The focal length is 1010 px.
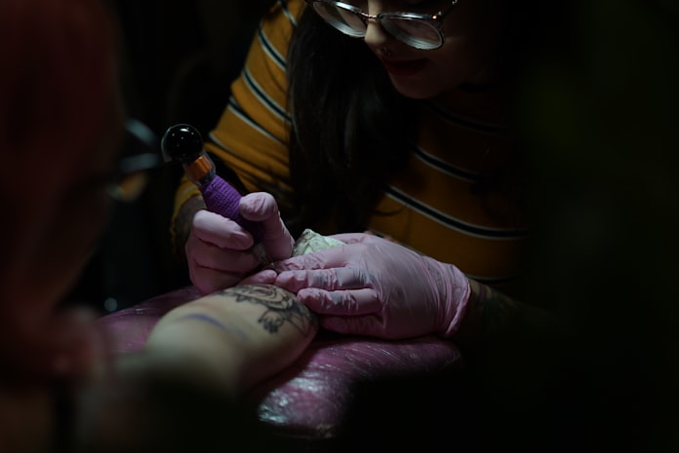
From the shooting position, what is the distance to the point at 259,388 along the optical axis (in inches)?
39.7

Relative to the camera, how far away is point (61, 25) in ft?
1.89

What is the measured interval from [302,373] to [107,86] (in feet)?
1.69

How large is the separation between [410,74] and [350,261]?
0.24 metres

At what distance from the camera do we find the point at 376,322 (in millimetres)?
1178

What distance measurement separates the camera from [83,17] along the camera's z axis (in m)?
0.59

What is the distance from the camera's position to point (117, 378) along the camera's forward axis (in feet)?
1.54

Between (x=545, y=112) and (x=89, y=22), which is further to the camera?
(x=89, y=22)

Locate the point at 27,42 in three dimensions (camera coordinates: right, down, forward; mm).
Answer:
(-175, -103, 561)

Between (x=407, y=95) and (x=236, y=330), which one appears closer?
(x=236, y=330)

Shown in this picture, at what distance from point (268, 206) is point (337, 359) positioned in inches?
7.5

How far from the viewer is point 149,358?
61cm

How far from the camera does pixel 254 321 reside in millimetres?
1037

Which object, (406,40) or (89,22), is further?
(406,40)

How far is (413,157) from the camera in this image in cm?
139

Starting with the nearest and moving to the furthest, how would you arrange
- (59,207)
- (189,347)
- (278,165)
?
(59,207) → (189,347) → (278,165)

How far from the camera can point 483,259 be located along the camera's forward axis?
52.8 inches

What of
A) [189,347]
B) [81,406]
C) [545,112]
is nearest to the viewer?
[545,112]

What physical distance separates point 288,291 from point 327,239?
0.42 feet

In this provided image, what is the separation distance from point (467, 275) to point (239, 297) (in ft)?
1.22

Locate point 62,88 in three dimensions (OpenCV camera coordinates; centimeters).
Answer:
(-16, -8, 57)

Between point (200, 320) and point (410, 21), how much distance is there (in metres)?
0.44

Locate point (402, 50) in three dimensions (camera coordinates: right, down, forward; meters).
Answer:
(0.07, -0.21, 1.22)
